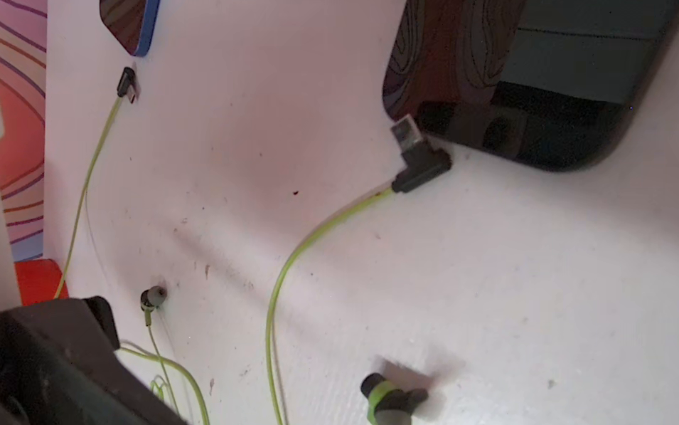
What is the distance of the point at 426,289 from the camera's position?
0.587ft

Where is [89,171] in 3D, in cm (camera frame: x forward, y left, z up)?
(38.0, 21.2, 3.3)

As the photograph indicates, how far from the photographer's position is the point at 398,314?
7.33 inches

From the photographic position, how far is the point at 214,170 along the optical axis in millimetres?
263

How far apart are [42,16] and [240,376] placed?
1.416 feet

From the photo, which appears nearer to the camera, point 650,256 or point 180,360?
point 650,256

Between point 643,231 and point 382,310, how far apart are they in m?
0.082

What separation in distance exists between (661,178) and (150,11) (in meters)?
0.270

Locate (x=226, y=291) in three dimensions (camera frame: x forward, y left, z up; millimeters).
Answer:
(257, 64, -41)

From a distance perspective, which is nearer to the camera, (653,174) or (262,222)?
(653,174)

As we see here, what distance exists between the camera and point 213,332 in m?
0.265

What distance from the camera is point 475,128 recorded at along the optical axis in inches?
6.43

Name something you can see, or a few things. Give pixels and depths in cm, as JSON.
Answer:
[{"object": "dark plug", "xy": [415, 159], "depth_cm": 17.6}]

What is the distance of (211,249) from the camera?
0.265 meters

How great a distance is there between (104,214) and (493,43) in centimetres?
31.0

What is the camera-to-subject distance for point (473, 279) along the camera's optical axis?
0.553 feet

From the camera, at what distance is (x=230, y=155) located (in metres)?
0.253

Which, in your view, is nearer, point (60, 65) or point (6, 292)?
point (6, 292)
